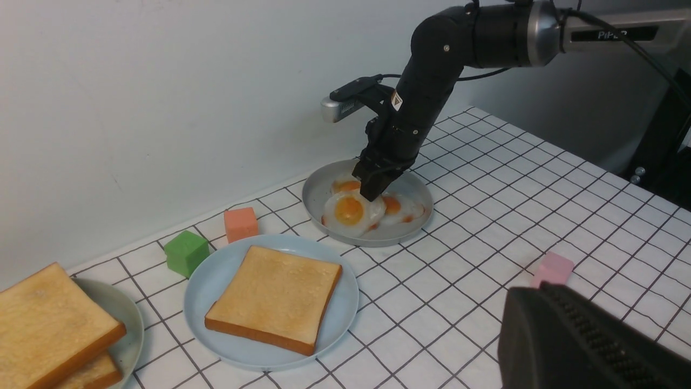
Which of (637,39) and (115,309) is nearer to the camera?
(637,39)

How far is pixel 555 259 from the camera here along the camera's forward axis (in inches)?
23.21

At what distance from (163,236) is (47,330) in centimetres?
19.2

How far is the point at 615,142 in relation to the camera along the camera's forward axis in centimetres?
163.5

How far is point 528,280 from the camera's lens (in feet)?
2.002

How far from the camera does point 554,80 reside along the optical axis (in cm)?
114.3

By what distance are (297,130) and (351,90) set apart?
145 millimetres

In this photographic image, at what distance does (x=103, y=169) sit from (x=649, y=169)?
839 mm

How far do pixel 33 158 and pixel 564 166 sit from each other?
77.5 cm

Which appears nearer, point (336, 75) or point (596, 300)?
point (596, 300)

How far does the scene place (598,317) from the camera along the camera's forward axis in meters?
0.101

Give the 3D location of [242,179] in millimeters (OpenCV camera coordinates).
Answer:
(-148, -29, 677)

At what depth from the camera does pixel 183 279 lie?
1.860ft

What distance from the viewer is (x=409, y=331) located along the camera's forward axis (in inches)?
20.98

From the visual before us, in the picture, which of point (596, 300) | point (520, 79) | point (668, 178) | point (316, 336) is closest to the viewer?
point (316, 336)

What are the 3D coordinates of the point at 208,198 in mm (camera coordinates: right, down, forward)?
(-188, -3, 656)

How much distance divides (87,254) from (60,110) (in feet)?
0.598

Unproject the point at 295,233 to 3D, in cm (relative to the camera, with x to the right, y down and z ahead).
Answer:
(-7.1, 4.4, 64.8)

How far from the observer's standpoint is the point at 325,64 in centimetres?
67.2

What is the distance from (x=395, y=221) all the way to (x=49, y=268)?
1.355ft

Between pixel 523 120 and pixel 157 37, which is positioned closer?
pixel 157 37

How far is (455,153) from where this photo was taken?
0.857 meters

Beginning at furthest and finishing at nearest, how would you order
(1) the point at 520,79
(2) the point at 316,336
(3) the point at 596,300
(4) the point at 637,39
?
(1) the point at 520,79, (3) the point at 596,300, (2) the point at 316,336, (4) the point at 637,39
